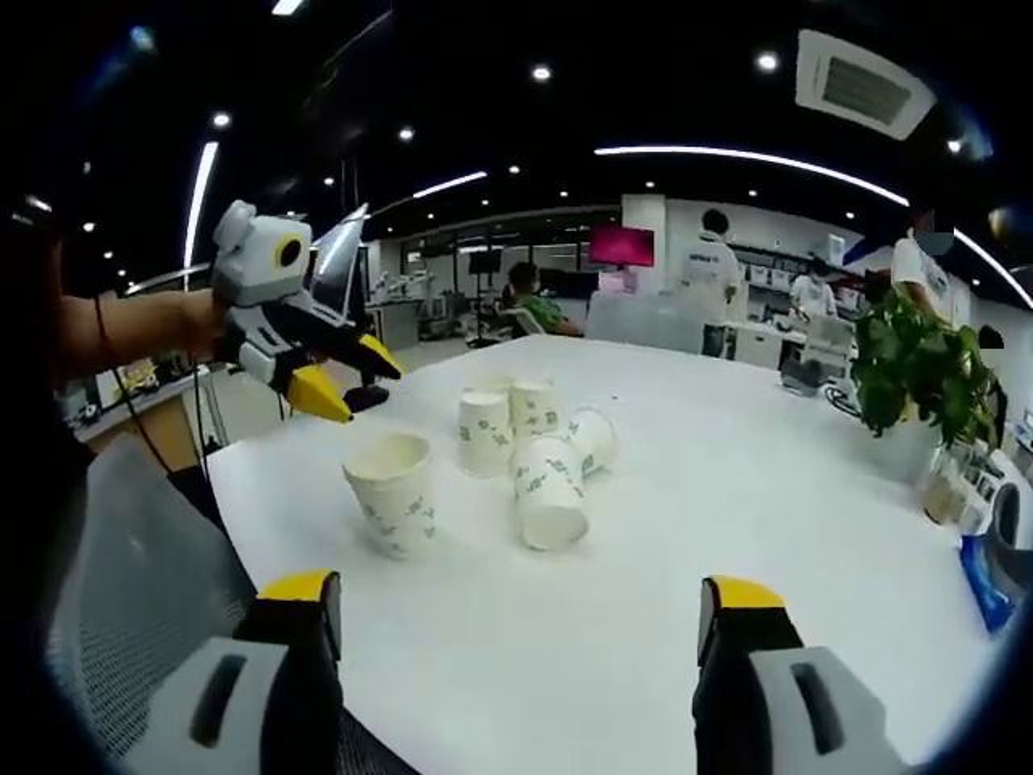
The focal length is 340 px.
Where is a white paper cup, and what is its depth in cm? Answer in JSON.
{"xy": [589, 431], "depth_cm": 35.6}
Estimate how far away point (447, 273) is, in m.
5.310
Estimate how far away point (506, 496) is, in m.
0.349
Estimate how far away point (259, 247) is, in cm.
17.1
